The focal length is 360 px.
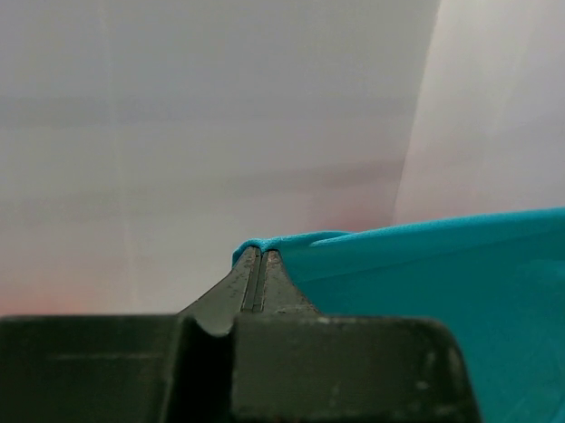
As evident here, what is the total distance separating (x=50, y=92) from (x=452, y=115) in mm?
936

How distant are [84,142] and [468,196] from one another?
925 mm

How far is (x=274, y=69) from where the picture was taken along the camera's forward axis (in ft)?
2.612

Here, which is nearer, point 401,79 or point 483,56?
point 483,56

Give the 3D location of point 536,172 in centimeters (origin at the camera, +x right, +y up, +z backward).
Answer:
(57.3, 8.8, -80.6)

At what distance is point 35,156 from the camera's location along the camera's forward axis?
0.638 meters

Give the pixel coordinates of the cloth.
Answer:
(446, 275)

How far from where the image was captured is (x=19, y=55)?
57.4cm

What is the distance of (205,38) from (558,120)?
2.467 feet

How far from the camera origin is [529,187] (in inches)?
32.39

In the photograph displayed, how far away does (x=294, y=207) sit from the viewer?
3.223 ft

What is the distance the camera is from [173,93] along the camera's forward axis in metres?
0.713

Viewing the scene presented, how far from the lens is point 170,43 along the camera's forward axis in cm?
67.4

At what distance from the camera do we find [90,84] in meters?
0.637

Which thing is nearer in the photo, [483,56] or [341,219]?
[483,56]

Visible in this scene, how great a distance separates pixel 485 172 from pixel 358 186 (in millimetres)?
331

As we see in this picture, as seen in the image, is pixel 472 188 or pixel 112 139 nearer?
pixel 112 139

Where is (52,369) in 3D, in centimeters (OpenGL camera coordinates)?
(-2.1, -1.4, -3.1)
